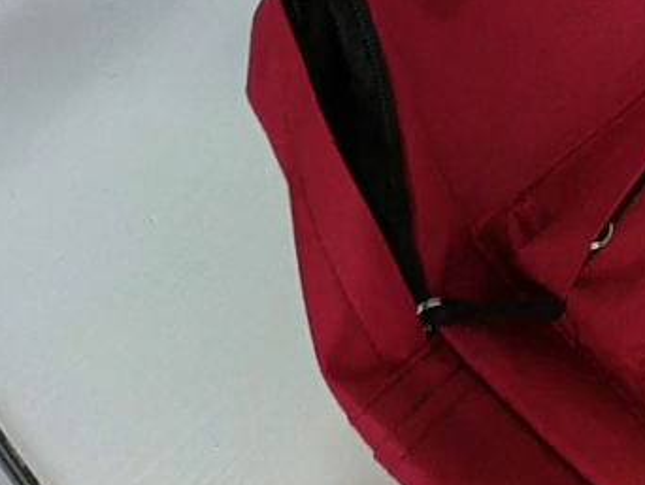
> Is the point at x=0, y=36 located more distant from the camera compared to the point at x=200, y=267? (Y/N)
Y
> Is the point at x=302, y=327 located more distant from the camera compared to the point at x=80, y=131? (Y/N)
N
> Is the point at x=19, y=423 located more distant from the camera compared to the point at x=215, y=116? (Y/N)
N
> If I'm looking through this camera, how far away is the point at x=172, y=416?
The point at x=172, y=416 lies at roughly 28.1 centimetres from the camera.
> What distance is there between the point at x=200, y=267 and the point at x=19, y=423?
The point at x=200, y=267 and the point at x=19, y=423 sit about 12.0 centimetres from each other.
